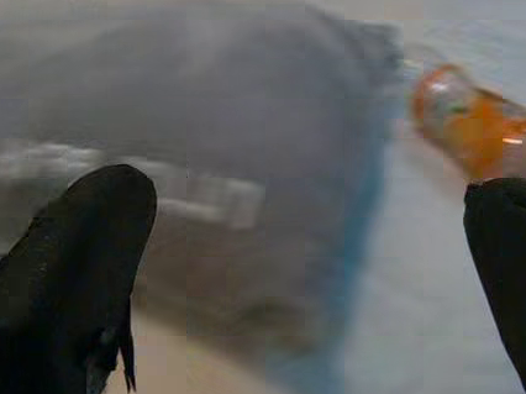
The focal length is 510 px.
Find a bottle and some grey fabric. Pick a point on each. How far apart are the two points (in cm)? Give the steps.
Bottle: pixel (492, 134), depth ≈ 33.3 cm
Grey fabric: pixel (245, 103), depth ≈ 27.3 cm
Gap in the image plane ≈ 16.0 cm
Depth gap = 33.3 - 27.3 = 6.0 cm
Total distance = √(gap in the image plane² + depth gap²) = √(16.0² + 6.0²) = 17.1 cm
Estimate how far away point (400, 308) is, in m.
0.296
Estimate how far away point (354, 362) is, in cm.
28.1
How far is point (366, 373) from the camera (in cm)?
27.9
